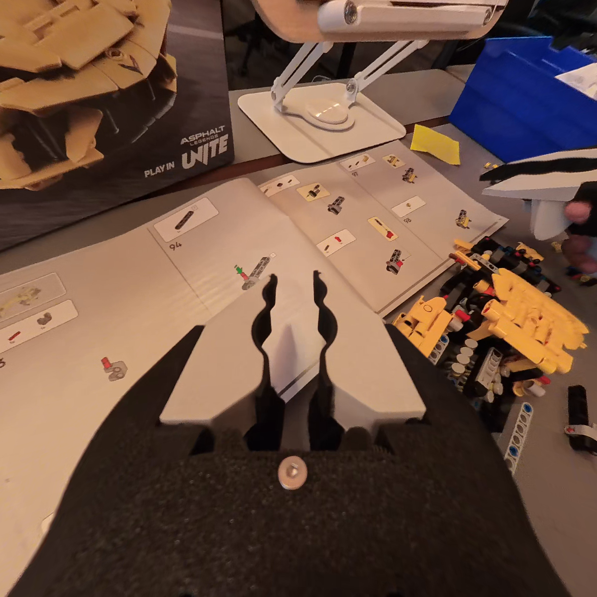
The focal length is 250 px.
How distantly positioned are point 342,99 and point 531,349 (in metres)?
0.44

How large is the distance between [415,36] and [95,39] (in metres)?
0.28

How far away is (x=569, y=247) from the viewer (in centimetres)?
26.1

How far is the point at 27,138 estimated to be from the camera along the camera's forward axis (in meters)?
0.16

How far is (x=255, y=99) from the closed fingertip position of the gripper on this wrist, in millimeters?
351

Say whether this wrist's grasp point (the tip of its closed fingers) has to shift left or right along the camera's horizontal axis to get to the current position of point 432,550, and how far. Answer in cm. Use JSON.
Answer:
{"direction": "right", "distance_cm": 2.2}

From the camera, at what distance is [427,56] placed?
2.38 m

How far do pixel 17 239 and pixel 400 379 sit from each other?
287 mm

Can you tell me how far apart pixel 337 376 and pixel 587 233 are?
0.29 meters

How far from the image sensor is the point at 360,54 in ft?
7.51

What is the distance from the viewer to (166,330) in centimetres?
18.4

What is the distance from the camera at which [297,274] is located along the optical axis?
208 millimetres

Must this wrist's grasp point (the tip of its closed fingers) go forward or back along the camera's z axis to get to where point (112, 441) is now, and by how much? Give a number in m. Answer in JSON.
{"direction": "back", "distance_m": 0.094}

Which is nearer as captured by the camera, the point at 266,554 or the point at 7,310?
the point at 266,554

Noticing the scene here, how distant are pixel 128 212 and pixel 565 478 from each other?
41.8 centimetres

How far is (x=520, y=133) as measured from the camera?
371mm

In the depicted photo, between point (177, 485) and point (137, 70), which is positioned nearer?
point (177, 485)

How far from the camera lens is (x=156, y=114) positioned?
0.21 m

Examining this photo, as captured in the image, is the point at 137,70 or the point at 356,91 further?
the point at 356,91

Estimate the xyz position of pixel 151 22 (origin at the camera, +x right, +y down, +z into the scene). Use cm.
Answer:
(-9.9, -18.6, 16.9)

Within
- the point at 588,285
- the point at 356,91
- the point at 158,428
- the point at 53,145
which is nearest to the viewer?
the point at 158,428

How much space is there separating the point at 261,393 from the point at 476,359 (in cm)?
19.0

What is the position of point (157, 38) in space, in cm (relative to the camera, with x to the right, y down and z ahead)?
(-9.9, -18.3, 17.6)

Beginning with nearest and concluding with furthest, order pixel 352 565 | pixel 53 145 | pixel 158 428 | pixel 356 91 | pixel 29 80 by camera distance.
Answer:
pixel 352 565 → pixel 158 428 → pixel 29 80 → pixel 53 145 → pixel 356 91

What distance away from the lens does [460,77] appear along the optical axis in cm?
56.0

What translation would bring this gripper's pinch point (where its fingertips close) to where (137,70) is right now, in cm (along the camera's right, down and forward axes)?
(-11.5, -14.9, 2.7)

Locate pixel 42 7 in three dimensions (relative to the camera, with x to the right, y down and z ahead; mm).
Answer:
(-139, -157, 136)
